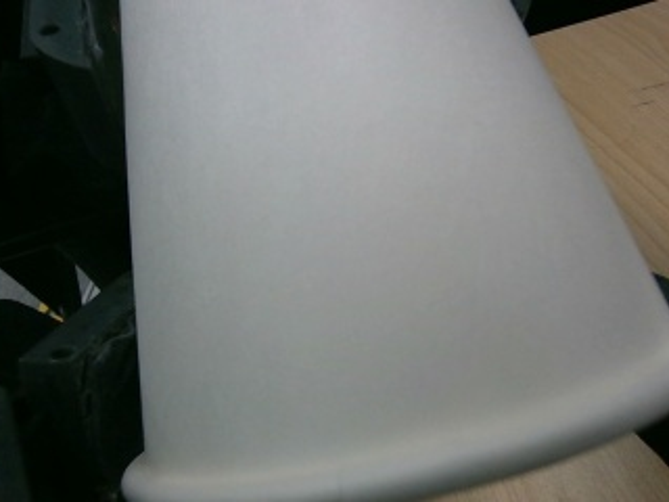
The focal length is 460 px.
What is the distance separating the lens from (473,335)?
2.01 inches

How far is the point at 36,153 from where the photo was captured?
32.9cm

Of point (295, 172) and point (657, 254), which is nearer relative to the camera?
point (295, 172)

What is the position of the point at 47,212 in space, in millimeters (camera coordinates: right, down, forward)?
(-236, -32, 376)

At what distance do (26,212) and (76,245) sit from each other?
0.180 feet

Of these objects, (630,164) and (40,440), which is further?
(630,164)

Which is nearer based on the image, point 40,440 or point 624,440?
point 40,440

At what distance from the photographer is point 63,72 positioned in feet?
0.222

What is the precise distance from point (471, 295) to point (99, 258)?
17.32 inches

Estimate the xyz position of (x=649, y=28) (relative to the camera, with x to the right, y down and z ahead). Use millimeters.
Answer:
(285, -202, 402)

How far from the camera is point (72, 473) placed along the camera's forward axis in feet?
0.200

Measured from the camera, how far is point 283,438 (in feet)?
0.163

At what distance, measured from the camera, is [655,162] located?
0.278 m

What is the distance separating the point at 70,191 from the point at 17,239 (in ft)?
0.261

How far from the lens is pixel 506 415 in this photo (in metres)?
0.049

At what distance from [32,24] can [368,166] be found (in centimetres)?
5.9

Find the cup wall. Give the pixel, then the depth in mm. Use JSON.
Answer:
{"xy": [373, 241], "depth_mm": 52}

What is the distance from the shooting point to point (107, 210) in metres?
0.392
